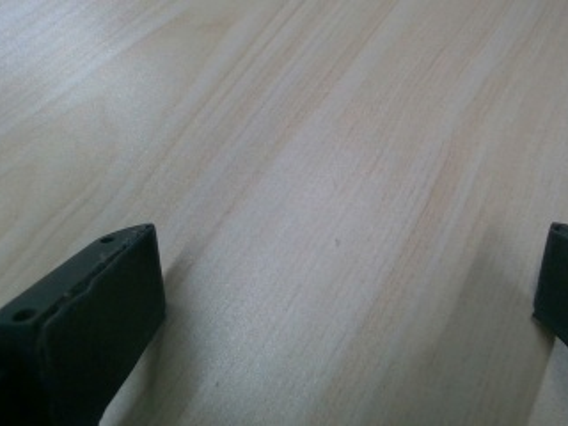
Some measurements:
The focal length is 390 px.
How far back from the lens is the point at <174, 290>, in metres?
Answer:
0.105 m
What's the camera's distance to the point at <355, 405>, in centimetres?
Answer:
8.9 cm
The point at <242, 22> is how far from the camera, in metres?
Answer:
0.150 m
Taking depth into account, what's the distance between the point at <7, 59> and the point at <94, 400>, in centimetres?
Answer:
13.6 cm
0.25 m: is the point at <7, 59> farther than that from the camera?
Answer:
no
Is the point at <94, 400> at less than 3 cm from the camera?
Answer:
no
